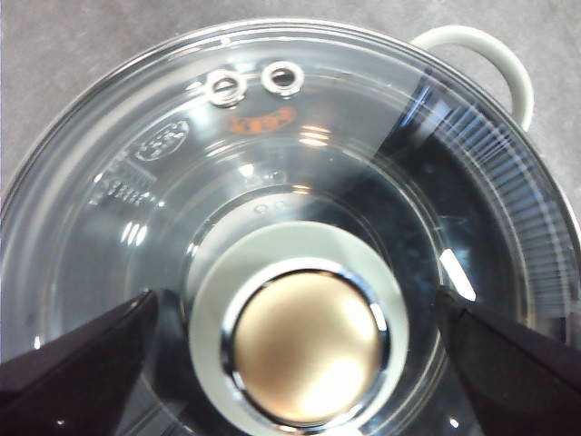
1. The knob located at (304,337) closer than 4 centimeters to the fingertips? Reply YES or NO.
YES
